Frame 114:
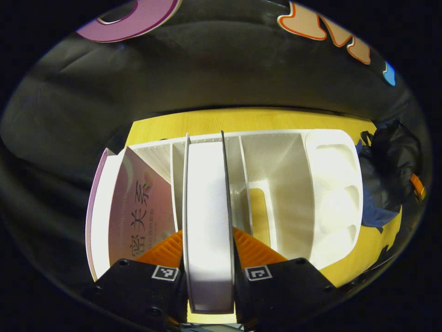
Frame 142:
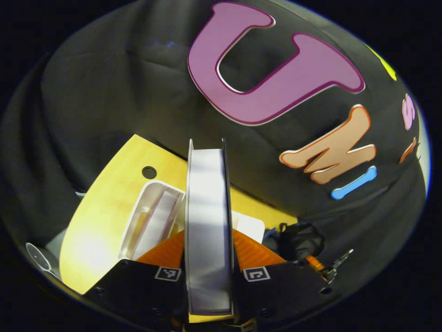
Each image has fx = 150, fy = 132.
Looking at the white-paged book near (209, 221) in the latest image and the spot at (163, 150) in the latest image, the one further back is the spot at (163, 150) in the latest image.
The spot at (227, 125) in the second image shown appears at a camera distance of 0.366 m.
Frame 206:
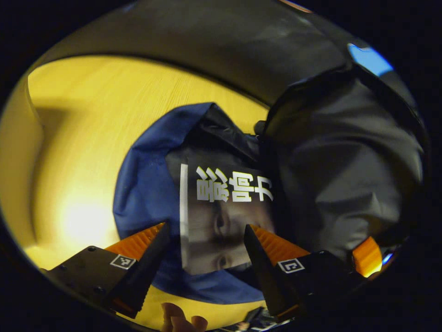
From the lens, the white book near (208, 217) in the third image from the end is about 0.100 m away.
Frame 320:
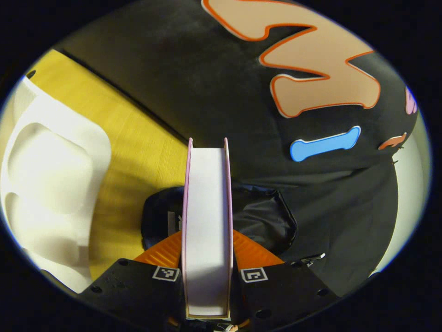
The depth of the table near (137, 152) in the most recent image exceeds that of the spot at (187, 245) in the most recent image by 0.233 m.
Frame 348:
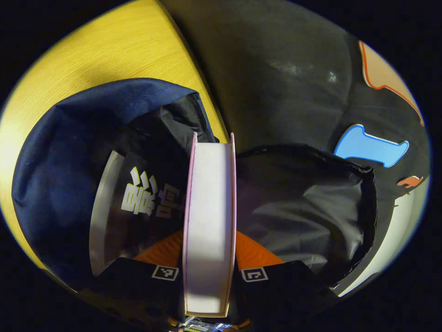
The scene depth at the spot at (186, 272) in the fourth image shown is 0.080 m.
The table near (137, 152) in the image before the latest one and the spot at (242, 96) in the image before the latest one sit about 0.283 m from each other.
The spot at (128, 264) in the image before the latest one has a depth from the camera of 0.057 m.
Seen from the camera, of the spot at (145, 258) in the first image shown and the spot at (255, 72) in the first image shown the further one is the spot at (255, 72) in the first image shown.
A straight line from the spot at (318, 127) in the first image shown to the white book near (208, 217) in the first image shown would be 0.477 m long.
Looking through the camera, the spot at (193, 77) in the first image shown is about 0.273 m away.
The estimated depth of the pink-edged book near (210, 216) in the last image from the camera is 0.102 m.
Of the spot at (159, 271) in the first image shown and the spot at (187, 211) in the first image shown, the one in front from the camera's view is the spot at (159, 271) in the first image shown.
